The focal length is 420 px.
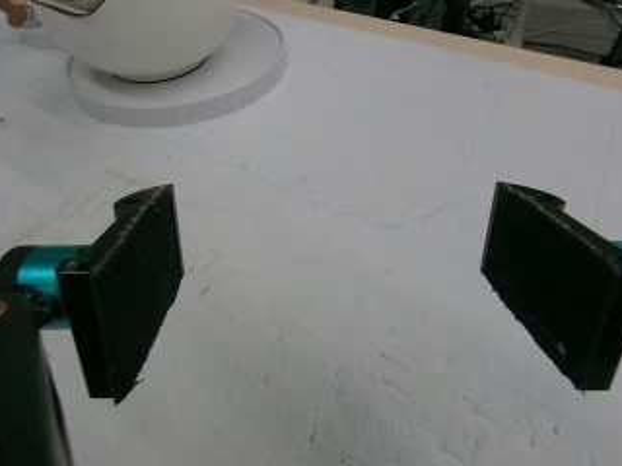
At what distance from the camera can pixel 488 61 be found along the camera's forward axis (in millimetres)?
329

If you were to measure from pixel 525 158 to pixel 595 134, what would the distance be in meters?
0.055

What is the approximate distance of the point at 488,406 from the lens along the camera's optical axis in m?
0.158

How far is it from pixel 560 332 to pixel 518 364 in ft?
0.305

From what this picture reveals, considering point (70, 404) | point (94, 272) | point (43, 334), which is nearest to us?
point (94, 272)

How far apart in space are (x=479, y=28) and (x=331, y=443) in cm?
190.1

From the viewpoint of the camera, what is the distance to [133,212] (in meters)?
0.089

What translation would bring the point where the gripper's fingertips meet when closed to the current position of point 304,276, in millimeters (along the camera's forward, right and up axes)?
(85, -9, -14)

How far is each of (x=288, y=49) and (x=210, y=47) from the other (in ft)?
0.289

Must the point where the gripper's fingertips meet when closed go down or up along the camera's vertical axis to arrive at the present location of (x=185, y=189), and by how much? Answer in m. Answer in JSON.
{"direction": "up", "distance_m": 0.031}

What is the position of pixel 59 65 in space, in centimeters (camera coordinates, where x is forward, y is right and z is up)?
(34.3, -21.0, 14.0)

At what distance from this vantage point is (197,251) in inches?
8.20

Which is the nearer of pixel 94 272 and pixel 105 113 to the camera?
pixel 94 272

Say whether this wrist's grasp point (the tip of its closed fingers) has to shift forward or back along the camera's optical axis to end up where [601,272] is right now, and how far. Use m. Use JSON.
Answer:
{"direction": "back", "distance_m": 0.036}

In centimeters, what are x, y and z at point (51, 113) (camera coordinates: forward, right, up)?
(29.5, -18.6, 8.5)

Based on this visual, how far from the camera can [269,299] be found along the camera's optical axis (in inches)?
7.44

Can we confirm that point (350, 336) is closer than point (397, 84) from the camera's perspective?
Yes

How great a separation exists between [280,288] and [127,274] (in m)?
0.116

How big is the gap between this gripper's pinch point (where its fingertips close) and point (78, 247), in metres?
0.060

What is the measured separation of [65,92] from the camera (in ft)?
1.027

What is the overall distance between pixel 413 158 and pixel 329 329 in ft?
0.409

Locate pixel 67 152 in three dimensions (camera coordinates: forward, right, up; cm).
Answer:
(26.3, -15.6, 5.1)

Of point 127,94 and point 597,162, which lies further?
point 127,94

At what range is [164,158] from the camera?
25.7 centimetres

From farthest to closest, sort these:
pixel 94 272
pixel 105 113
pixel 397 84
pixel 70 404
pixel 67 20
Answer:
pixel 397 84 > pixel 105 113 > pixel 67 20 > pixel 70 404 > pixel 94 272

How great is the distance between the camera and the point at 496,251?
107 mm

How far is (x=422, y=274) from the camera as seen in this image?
197 mm
